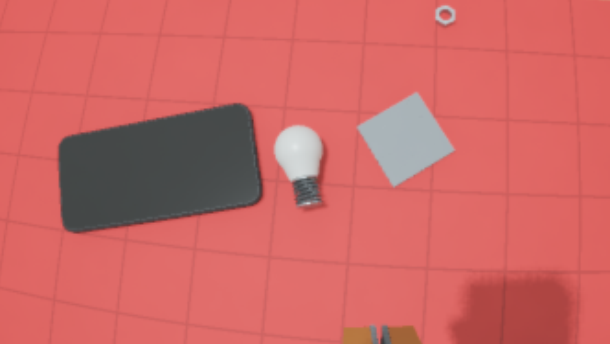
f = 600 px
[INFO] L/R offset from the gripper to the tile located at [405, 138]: Right by 4.0 cm.
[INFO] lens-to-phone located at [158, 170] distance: 37.6 cm.
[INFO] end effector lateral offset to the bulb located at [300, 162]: Left by 2.5 cm.
